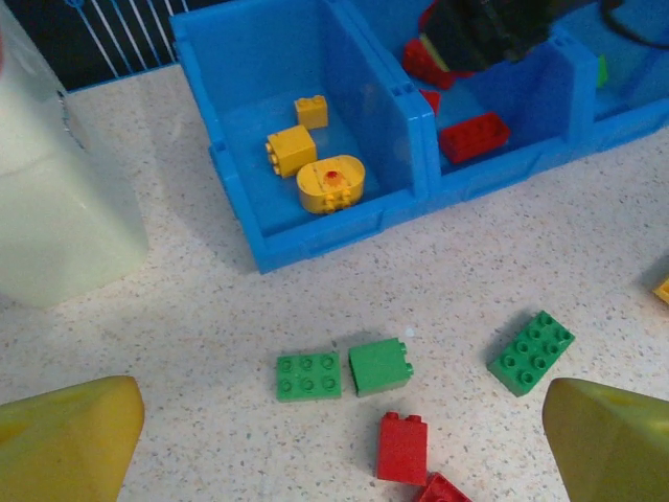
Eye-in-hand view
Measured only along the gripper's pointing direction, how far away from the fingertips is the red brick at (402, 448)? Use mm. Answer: 115
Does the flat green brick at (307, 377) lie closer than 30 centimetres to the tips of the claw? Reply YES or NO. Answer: YES.
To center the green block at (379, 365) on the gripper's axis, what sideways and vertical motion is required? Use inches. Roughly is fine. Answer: right by 1, then down by 5
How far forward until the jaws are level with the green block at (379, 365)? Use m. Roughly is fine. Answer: 0.16
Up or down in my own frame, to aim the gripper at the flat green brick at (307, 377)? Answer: down
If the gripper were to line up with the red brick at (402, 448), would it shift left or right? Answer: right
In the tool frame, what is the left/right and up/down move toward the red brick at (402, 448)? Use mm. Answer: right by 43, then down by 169
